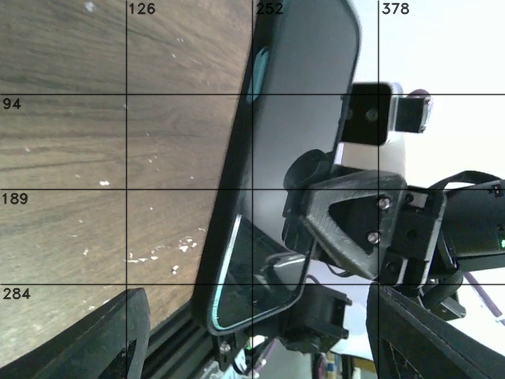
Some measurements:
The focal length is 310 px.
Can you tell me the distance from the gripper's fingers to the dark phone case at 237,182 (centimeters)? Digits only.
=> 4.1
